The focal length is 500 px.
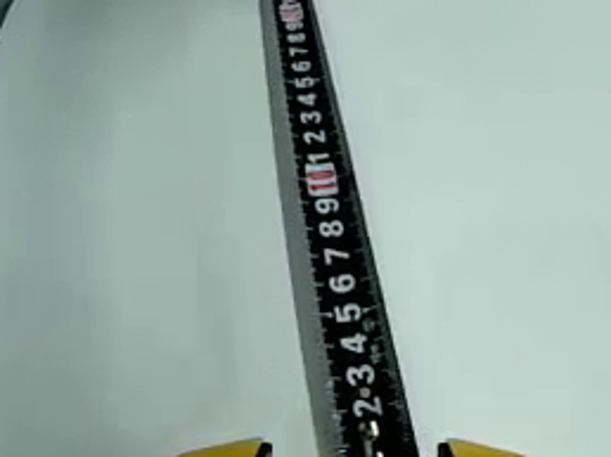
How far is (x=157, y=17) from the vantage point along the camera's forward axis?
25.2 cm

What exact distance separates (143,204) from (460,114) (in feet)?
0.455

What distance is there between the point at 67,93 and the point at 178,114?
2.71 inches

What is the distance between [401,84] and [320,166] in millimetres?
62

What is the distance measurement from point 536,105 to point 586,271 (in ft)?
0.269

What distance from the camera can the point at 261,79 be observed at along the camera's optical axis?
0.730 ft

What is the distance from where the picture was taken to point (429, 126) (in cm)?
20.4

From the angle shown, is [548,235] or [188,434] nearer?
[188,434]

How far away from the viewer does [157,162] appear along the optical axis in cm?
20.5

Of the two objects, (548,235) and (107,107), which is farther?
(107,107)

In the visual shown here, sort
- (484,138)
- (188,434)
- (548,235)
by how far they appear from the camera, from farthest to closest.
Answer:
(484,138), (548,235), (188,434)

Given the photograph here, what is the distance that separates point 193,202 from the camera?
0.194 metres

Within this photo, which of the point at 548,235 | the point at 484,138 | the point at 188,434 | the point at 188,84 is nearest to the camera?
the point at 188,434

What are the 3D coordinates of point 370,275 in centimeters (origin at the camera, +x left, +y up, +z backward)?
(-2.1, -1.6, -16.5)

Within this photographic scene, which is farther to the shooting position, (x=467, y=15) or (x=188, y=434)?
(x=467, y=15)

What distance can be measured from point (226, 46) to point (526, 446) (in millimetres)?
218

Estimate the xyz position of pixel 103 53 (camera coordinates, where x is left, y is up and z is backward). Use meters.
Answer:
(0.110, 0.091, -0.242)

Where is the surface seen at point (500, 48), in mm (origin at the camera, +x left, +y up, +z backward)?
(-96, 89, -224)

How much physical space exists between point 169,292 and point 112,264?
0.027 m

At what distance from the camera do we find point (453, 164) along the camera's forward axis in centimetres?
19.4

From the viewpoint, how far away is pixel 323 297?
163 mm

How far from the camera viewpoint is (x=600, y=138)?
19.6cm

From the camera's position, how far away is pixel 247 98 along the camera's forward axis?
0.218 metres
